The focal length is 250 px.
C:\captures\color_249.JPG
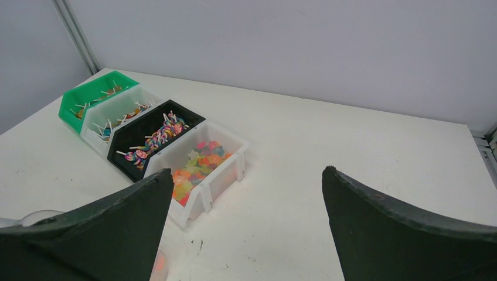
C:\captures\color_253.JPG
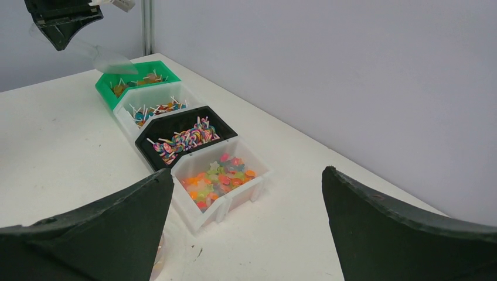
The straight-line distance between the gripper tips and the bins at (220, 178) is 385 mm.
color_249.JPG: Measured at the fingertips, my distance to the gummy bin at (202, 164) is 369 mm.
